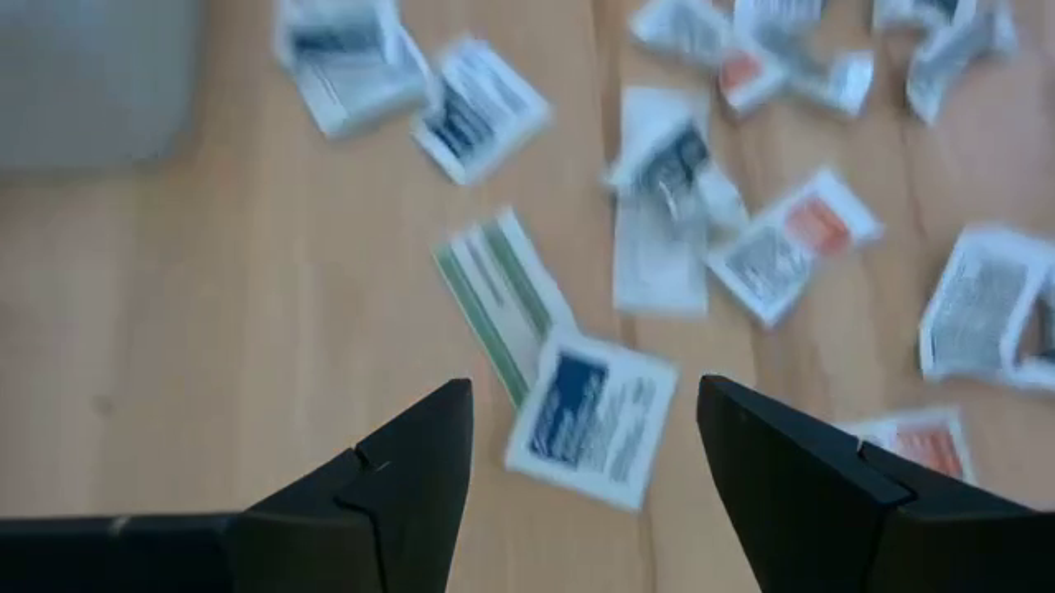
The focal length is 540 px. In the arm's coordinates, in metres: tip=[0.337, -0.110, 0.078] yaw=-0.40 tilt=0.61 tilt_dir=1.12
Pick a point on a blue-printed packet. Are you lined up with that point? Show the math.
Blue-printed packet: at (589, 410)
Where the gripper would land if lowered vertically: (554, 415)
Offset right in the image: about 0.011 m
Offset up in the image: about 0.002 m
Image right, in the arm's axes = (cos(yaw), sin(yaw)) = (cos(-0.40), sin(-0.40)) = (0.921, -0.389)
Image up, in the arm's axes = (-sin(yaw), cos(yaw)) = (0.389, 0.921)
Move = offset right * image right + offset up * image up = 0.011 * (0.921, -0.389) + 0.002 * (0.389, 0.921) = (0.011, -0.002) m
New position = tip + move = (0.337, -0.110) + (0.011, -0.002) = (0.348, -0.112) m
Distance to move = sqrt(0.011^2 + (-0.002)^2) = 0.011 m
Lined up (within 0.02 m)? 0.011 < 0.02, so yes
